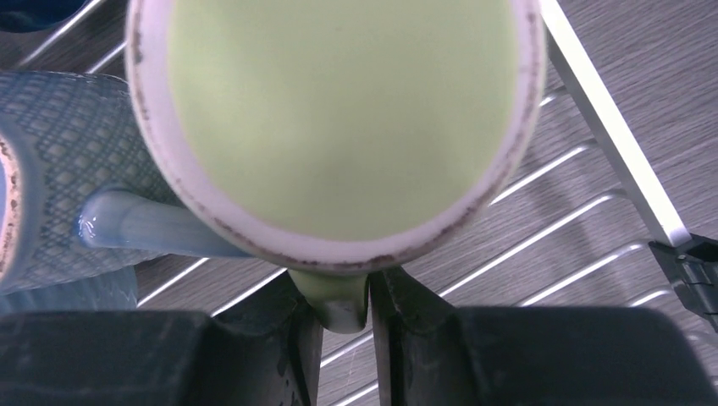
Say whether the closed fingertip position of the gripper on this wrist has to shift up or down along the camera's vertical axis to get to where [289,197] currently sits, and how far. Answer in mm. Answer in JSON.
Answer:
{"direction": "up", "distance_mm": 20}

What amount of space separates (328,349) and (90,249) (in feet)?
0.495

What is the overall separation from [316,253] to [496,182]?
0.035m

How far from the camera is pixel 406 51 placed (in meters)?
0.062

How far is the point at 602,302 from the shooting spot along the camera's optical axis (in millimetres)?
198

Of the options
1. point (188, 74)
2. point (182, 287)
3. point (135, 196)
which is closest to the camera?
point (188, 74)

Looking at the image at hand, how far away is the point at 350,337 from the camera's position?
211 mm

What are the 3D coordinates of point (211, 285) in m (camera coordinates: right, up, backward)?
(-0.083, -0.045, -0.212)

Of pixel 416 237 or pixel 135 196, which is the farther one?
pixel 135 196

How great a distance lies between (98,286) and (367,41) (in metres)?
0.146

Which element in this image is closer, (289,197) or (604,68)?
(289,197)

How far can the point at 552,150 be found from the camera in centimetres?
18.8

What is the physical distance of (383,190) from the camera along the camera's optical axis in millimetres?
66

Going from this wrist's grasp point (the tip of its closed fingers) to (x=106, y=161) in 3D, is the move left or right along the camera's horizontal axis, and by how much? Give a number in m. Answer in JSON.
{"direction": "left", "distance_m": 0.058}

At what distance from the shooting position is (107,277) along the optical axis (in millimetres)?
152

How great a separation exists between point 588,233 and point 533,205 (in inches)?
1.30

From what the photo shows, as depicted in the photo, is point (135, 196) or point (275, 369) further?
point (135, 196)

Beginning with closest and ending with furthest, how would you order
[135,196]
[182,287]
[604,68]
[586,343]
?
1. [586,343]
2. [135,196]
3. [604,68]
4. [182,287]

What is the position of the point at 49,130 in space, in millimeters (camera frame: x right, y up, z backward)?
(-67, 17, -80)

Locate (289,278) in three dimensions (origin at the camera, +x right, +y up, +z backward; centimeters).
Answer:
(-1.8, -2.0, -10.2)

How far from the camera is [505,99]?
0.207 ft

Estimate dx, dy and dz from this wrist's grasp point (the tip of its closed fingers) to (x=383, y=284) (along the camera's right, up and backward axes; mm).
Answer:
(11, -4, 46)

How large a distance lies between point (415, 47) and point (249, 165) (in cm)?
3.5

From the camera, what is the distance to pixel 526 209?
7.63 inches

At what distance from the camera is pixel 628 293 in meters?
0.197

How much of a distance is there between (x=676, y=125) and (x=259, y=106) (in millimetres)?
216

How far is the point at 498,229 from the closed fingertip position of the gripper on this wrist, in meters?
0.093
